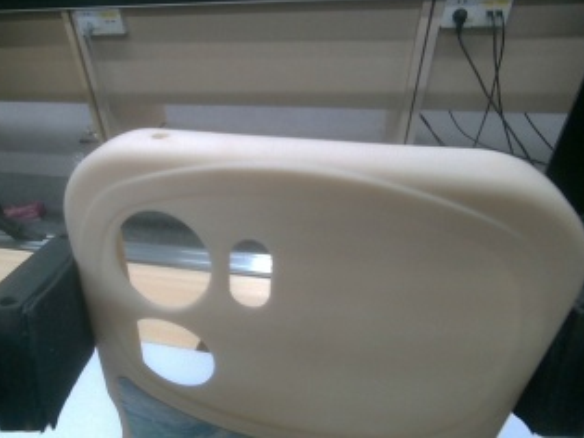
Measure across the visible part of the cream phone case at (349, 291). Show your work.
Actual span ≈ 8.4 cm
Endpoints: (81, 274), (570, 306)
Span in the image = √((570 − 81)² + (306 − 274)²) = 490 px
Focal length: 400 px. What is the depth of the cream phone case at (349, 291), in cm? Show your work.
Depth = focal length × actual span / span in the image = 400 × 8.4 / 490 = 6.9 cm
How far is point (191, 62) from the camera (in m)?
1.441
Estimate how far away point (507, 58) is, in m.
1.197
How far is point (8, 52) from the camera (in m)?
1.565
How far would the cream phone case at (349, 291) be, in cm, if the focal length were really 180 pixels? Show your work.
Depth = focal length × actual span / span in the image = 180 × 8.4 / 490 = 3.1 cm
